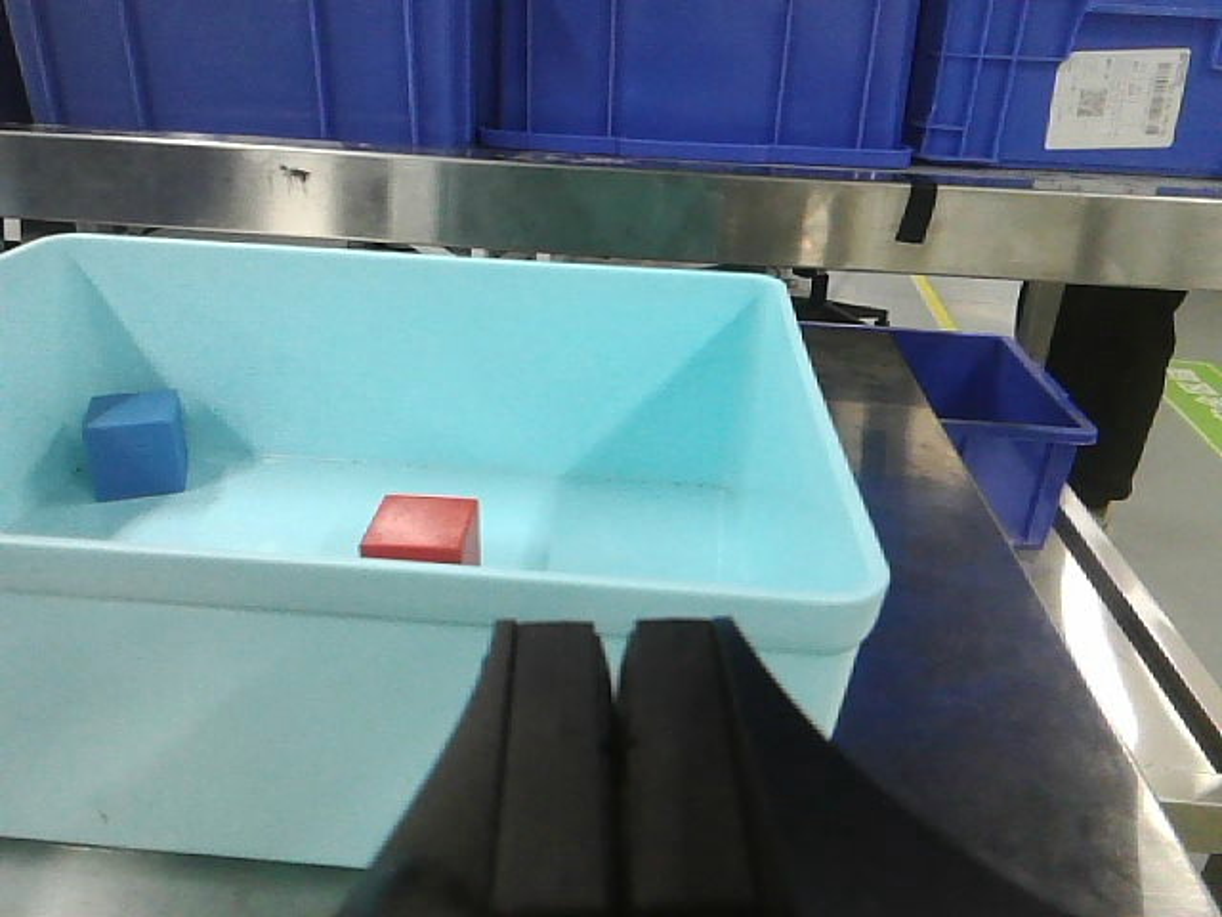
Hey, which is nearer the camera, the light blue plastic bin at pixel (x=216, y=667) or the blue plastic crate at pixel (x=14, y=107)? the light blue plastic bin
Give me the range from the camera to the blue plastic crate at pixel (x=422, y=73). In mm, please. 663 mm
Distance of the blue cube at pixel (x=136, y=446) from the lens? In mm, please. 392 mm
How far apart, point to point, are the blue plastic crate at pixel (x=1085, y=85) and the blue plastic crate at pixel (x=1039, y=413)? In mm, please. 502 mm
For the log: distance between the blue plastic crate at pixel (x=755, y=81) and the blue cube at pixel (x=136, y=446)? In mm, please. 546 mm
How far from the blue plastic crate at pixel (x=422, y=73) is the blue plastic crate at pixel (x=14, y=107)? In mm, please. 340 mm
